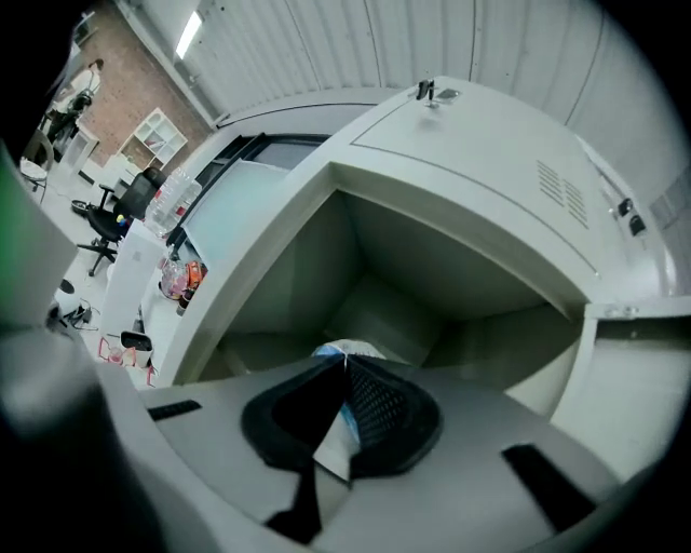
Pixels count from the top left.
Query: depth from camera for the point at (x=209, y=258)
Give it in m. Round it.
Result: 1.25 metres
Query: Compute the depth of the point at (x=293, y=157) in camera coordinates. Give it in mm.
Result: 1466 millimetres
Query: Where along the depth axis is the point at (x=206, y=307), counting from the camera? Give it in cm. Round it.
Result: 11 centimetres
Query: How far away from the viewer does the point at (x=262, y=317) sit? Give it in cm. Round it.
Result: 21 centimetres
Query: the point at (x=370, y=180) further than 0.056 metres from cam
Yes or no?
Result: yes
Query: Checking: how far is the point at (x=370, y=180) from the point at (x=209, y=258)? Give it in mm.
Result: 1705 millimetres
